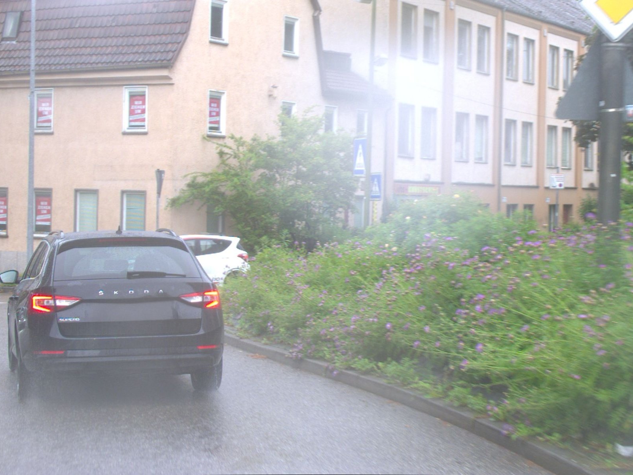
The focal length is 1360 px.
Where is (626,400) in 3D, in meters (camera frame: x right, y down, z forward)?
(1.74, 0.91, 7.62)

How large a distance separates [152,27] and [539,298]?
104ft

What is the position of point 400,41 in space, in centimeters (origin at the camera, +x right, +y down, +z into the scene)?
(303, -706, 4923)

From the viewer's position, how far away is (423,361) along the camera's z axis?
1148 cm

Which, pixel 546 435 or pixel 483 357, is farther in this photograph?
pixel 483 357

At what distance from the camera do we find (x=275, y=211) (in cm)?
3976

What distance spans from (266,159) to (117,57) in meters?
5.55

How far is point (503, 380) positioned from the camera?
8.79m

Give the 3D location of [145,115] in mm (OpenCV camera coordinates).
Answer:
(-5006, -3535, 39622)

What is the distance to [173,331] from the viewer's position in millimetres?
10760

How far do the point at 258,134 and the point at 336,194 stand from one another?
11.5ft

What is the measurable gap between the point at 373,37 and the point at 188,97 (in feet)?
42.4

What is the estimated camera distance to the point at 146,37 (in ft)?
131

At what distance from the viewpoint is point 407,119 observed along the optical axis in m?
50.1

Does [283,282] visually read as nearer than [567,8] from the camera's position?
Yes

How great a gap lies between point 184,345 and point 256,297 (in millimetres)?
7897

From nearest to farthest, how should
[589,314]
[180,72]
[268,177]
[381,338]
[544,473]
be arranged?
[544,473]
[589,314]
[381,338]
[180,72]
[268,177]

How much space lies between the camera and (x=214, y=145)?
131 ft

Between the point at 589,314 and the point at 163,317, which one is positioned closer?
the point at 589,314

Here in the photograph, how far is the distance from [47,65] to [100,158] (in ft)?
12.1

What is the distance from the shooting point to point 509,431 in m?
9.05

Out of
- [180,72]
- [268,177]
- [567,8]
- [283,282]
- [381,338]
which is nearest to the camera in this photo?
[381,338]

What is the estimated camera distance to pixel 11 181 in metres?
42.3
